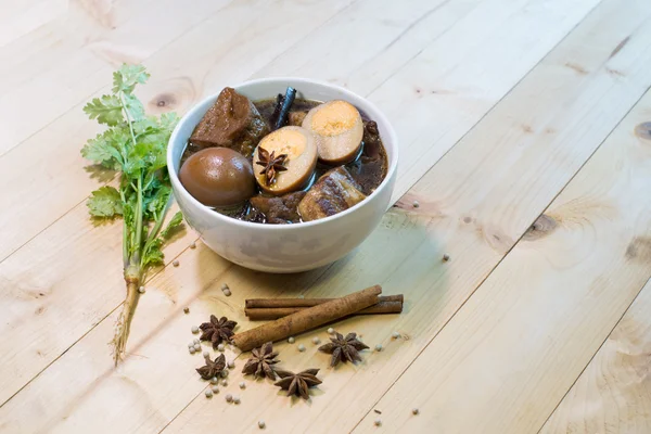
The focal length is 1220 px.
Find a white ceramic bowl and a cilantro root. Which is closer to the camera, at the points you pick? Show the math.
White ceramic bowl: pixel (284, 237), depth: about 80.4 cm
Cilantro root: pixel (136, 182), depth: about 93.7 cm
Depths: 80.4 < 93.7
Closer: white ceramic bowl
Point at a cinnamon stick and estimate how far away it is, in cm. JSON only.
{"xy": [289, 310], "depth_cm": 84.6}
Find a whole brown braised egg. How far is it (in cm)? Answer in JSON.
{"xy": [218, 177], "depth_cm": 82.8}
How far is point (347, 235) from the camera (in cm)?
82.5
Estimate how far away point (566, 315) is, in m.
0.859
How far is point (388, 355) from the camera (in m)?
0.830
